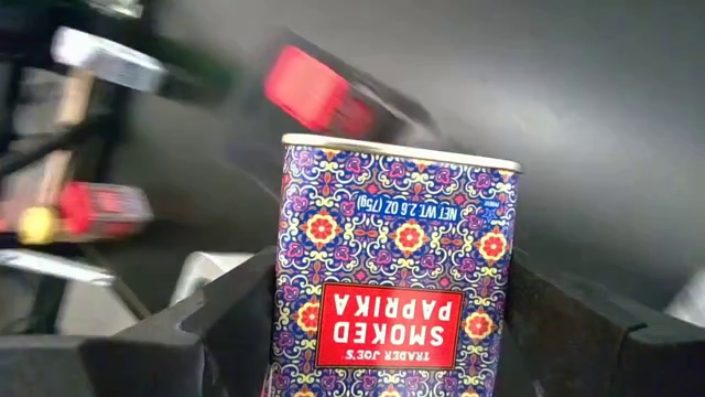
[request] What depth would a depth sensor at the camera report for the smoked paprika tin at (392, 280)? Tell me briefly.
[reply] I'd estimate 8.9 cm.
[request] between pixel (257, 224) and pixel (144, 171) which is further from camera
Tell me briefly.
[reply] It would be pixel (144, 171).
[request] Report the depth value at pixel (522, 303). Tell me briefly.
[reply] I'd estimate 8.9 cm.
